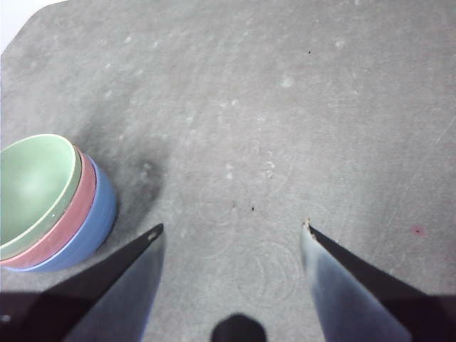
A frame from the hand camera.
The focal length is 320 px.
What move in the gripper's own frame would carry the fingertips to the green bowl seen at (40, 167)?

Go 23.6 cm to the left, 6.7 cm down and 25.5 cm forward.

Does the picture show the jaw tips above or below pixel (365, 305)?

The jaw tips appear above pixel (365, 305) in the picture.

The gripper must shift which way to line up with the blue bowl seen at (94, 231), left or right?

Easy: left.

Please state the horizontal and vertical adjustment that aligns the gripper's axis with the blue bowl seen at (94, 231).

The alignment correction needed for the blue bowl seen at (94, 231) in the tool frame is 14.9 cm to the left and 11.4 cm down.

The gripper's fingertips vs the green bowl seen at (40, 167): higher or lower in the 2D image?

The gripper's fingertips are lower in the 2D image.

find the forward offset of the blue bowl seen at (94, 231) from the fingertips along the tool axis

Something like 18.3 cm.

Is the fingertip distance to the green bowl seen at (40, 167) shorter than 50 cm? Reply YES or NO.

YES

